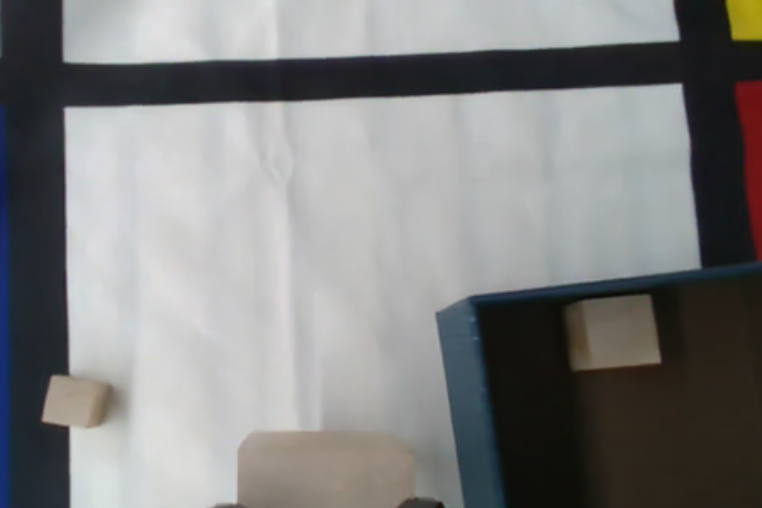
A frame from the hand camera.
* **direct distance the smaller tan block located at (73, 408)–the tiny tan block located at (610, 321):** 23.1 centimeters.
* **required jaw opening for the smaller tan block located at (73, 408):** 2.4 centimeters.
